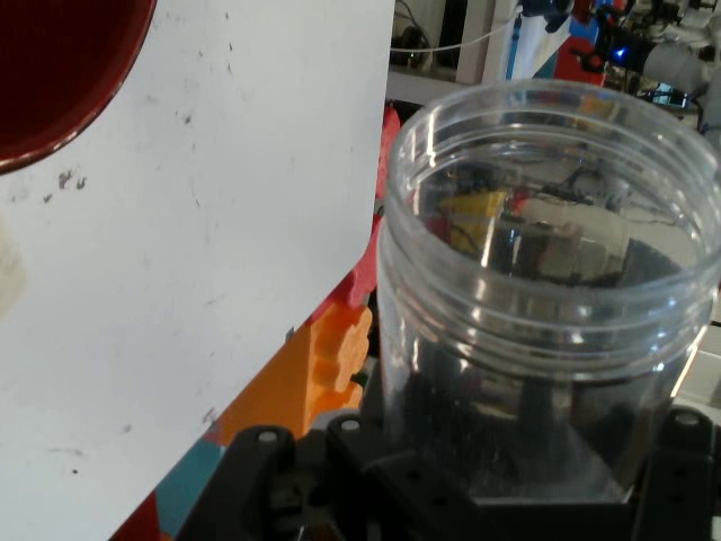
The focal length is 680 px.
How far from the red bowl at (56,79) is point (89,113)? Approximately 15 millimetres
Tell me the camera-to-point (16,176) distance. Approximately 276 millimetres
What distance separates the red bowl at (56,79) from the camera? Approximately 221 millimetres
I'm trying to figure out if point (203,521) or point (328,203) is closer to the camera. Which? Point (203,521)
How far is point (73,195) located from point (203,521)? Approximately 239 millimetres
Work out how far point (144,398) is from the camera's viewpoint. Approximately 406 millimetres
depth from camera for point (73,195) Approximately 308 millimetres
